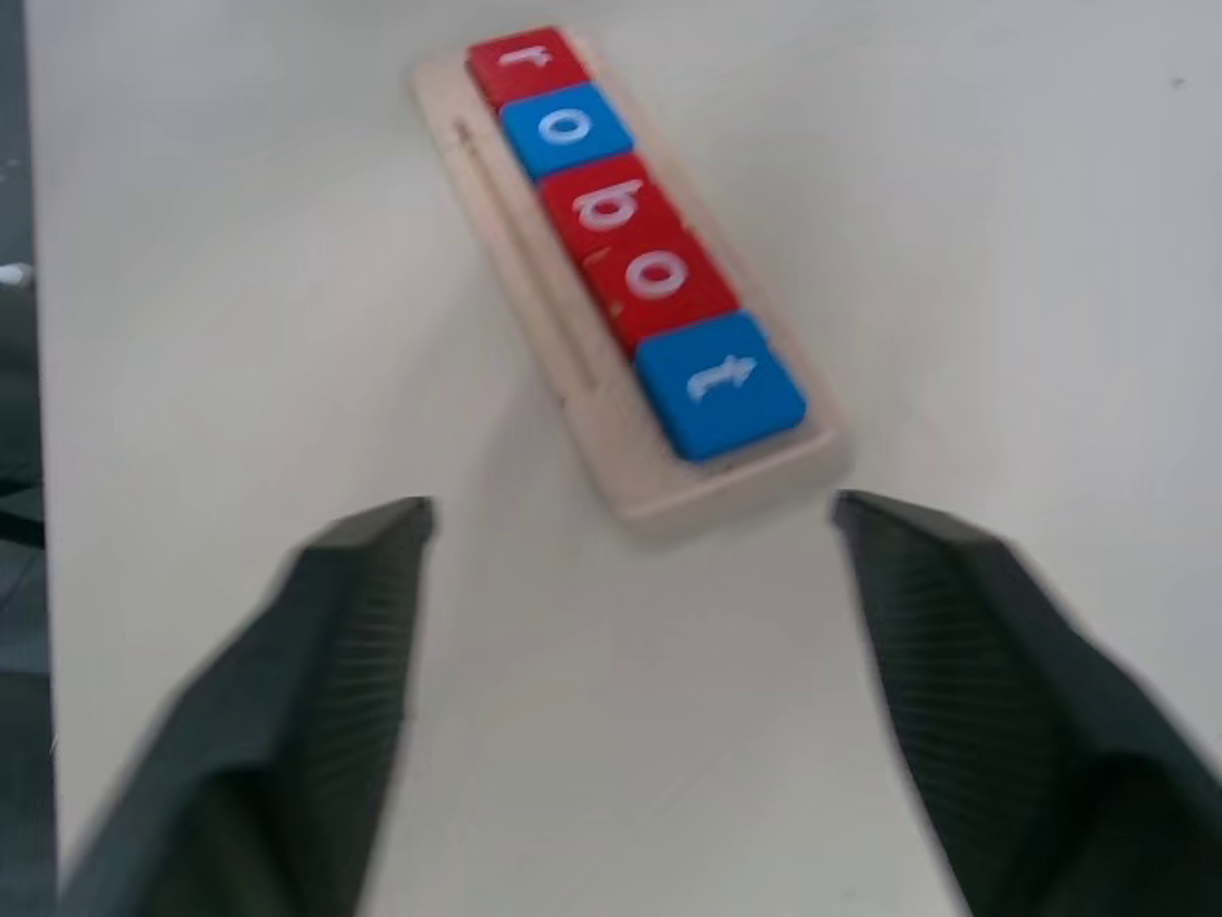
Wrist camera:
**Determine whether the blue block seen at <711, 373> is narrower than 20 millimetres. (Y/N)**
N.

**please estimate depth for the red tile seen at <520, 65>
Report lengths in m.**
0.226 metres.

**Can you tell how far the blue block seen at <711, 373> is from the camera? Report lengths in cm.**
16.9 centimetres.

